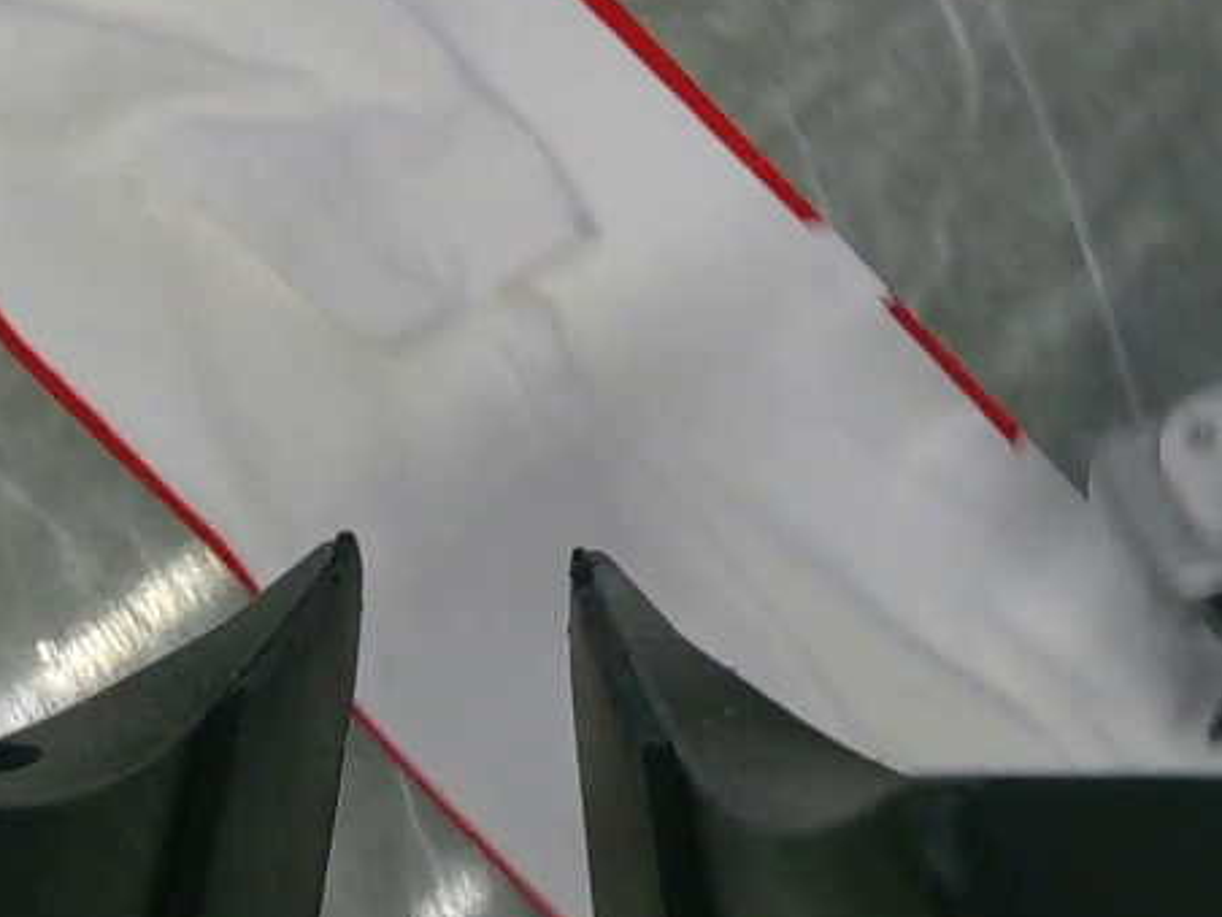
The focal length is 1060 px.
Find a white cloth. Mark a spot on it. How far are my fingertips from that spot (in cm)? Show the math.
Where the fingertips would meet: pixel (462, 571), depth ~ 14.9 cm
White cloth: pixel (198, 74), depth ~ 33.4 cm
Ahead = object depth - fingertip depth = 33.4 - 14.9 = 18.5 cm
Right of the fingertips ~ -9.1 cm
Down from the fingertips ~ -13.5 cm
Total distance = sqrt(ahead**2 + right**2 + down**2) = sqrt(18.5**2 + (-9.1)**2 + (-13.5)**2) = 24.6 cm
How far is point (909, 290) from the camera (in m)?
0.371
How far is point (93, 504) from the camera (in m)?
0.315
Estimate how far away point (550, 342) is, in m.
0.345
